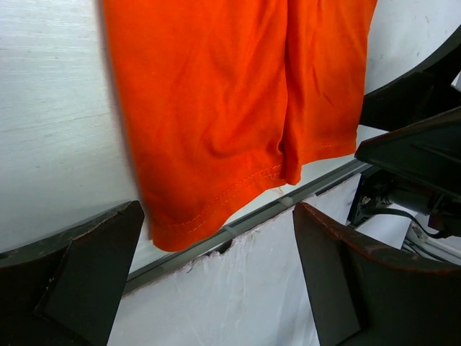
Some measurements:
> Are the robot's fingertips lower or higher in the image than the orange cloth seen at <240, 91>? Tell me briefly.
The robot's fingertips are lower in the image.
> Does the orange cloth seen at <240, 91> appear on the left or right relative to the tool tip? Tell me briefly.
Right, no doubt.
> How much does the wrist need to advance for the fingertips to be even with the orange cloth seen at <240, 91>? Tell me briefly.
6.4 centimeters.
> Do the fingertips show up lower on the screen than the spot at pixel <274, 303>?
No.
